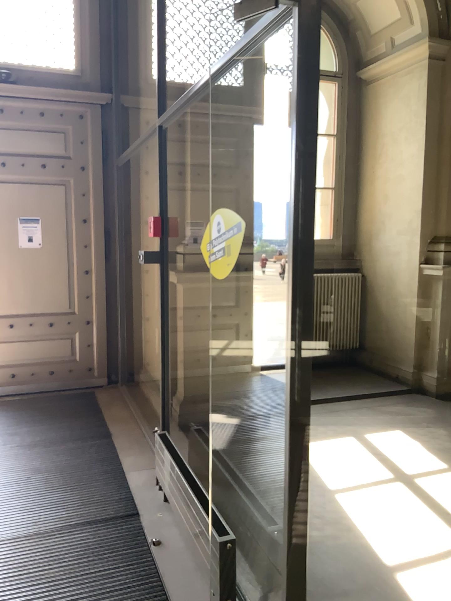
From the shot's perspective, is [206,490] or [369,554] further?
[369,554]

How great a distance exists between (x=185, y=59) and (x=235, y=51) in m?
2.45

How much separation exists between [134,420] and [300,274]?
320 cm

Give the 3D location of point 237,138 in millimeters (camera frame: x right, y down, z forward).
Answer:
(107, -1307, 4238)

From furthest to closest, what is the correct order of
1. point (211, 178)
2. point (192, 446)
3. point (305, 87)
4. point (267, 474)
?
1. point (211, 178)
2. point (192, 446)
3. point (267, 474)
4. point (305, 87)

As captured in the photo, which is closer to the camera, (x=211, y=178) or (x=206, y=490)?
(x=206, y=490)

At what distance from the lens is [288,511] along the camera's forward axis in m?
1.75

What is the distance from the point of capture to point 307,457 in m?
3.60

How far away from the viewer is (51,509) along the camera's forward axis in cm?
293

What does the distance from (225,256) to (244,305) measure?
2138 millimetres

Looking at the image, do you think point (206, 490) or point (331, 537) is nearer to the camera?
point (206, 490)

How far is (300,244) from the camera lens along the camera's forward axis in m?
1.59

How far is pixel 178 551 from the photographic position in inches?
99.3

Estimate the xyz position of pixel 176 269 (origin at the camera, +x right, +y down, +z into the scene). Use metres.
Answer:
(-0.40, -0.20, 4.20)

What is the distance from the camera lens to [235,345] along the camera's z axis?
4.35 meters

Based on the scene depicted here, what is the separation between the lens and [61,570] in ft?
7.90

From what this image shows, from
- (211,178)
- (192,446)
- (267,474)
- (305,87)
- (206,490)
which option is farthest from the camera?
(211,178)

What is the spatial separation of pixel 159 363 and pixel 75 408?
60.9 inches

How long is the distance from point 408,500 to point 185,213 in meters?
2.68

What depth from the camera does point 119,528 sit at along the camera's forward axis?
8.98ft

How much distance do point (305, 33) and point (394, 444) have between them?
3305mm

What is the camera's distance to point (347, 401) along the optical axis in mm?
4895

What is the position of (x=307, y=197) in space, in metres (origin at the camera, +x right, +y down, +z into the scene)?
(0.26, -0.30, 1.57)
